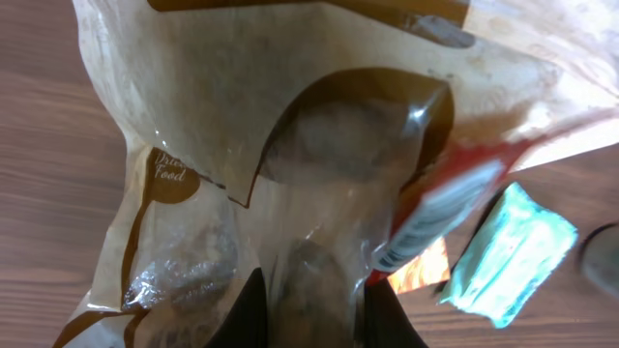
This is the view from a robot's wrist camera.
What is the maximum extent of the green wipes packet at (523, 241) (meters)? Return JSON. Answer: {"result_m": 0.115}
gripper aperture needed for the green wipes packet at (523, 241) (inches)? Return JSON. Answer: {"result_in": 2.7}
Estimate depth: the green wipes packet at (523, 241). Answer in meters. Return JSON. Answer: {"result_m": 0.269}
